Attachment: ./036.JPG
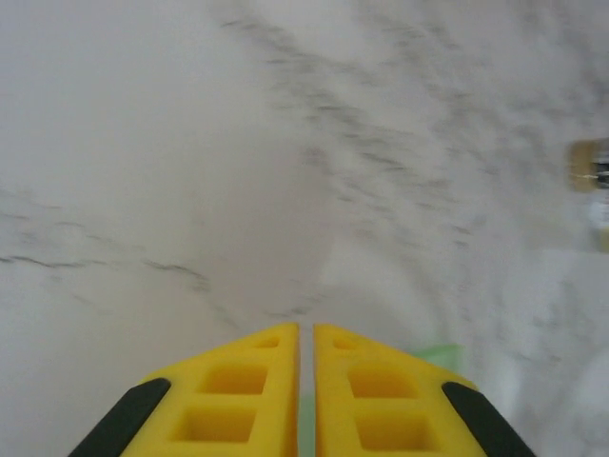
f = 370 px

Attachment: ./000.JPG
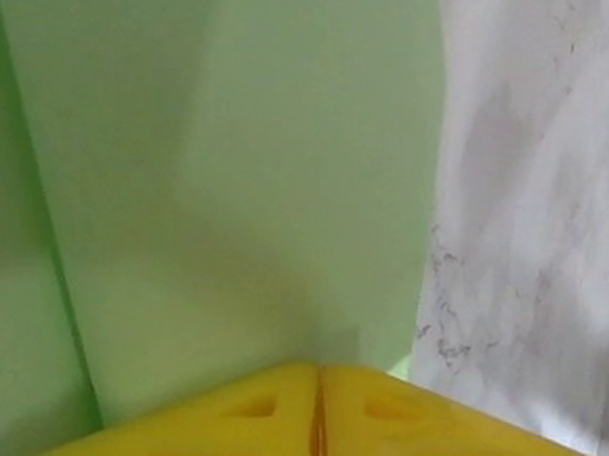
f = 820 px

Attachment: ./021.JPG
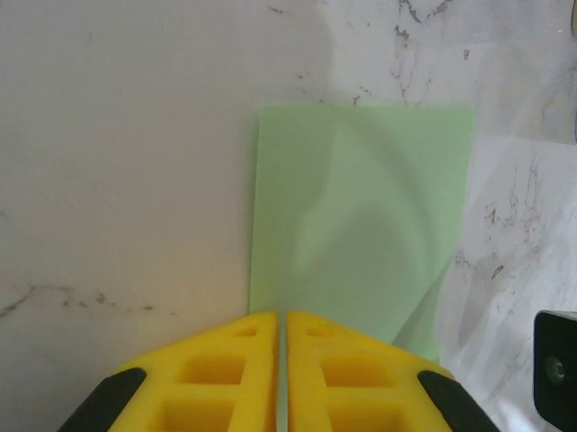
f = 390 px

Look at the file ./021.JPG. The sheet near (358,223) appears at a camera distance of 10.8 centimetres.
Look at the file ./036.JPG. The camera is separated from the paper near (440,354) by 18.3 centimetres.
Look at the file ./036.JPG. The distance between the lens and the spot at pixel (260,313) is 12.2 centimetres.
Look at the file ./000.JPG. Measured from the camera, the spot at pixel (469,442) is 7.3 centimetres away.
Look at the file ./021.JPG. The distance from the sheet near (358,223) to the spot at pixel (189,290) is 5.2 centimetres.
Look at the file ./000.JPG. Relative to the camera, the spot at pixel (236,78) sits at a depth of 8.2 centimetres.
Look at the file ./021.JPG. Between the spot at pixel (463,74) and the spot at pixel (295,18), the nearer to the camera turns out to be the spot at pixel (295,18).
